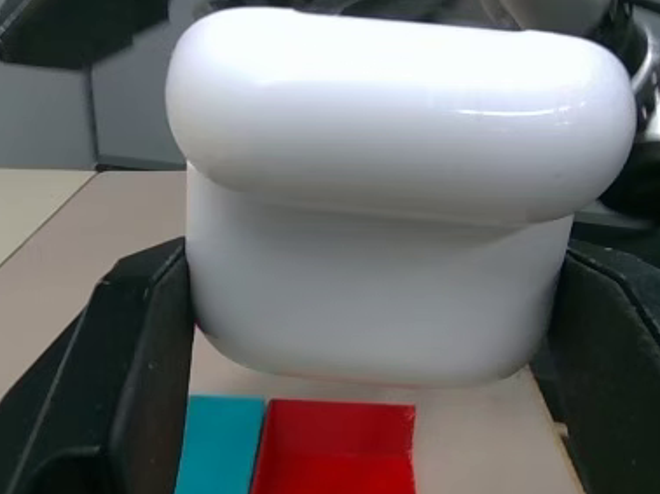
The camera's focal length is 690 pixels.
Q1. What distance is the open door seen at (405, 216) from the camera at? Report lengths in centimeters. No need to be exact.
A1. There isn't an open door in this view.

